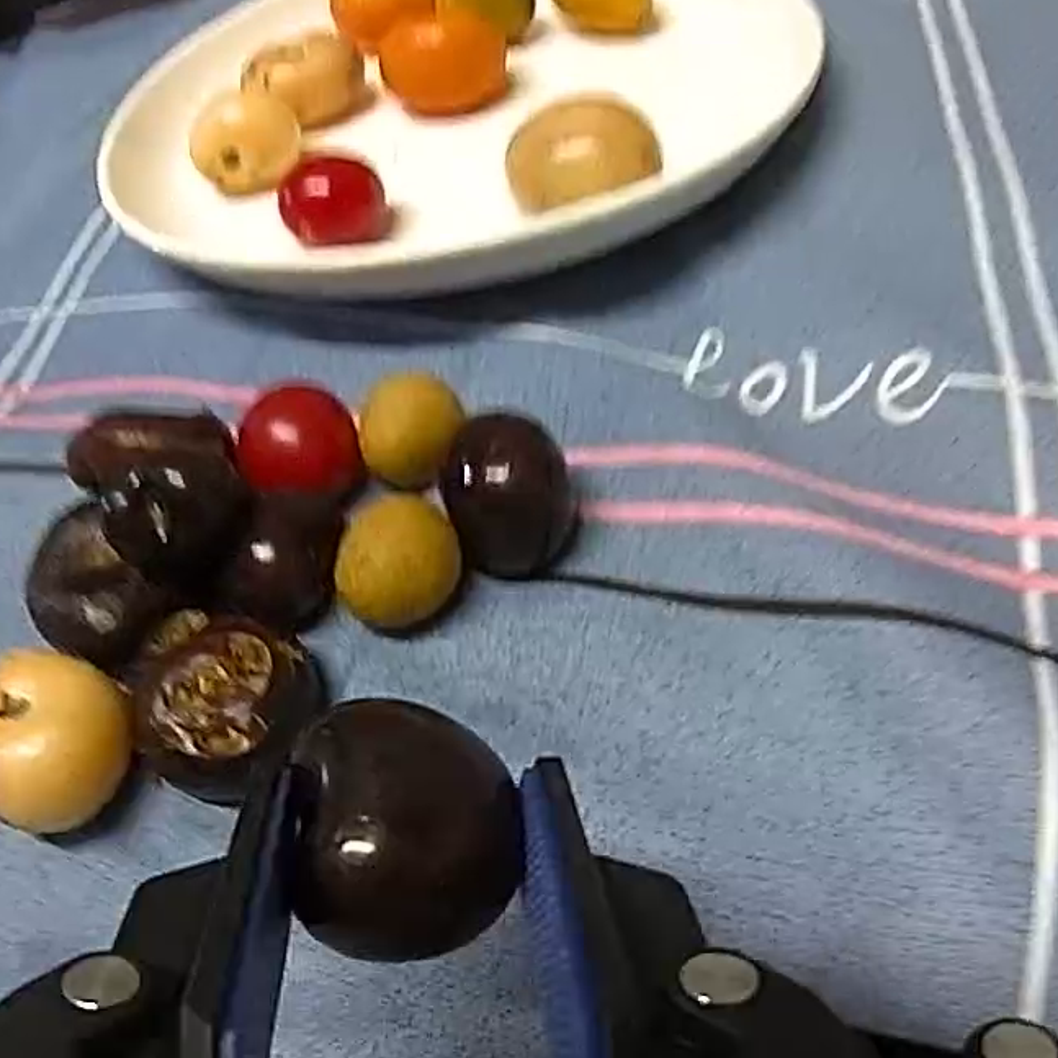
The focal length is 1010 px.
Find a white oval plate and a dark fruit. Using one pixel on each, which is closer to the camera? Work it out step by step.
White oval plate: pixel (731, 54), depth ≈ 30.9 cm
Dark fruit: pixel (404, 859), depth ≈ 10.9 cm
Depths: 10.9 < 30.9
Closer to the camera: dark fruit
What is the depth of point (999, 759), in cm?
15.7
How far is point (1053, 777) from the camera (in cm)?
15.1
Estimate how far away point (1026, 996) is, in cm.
13.3
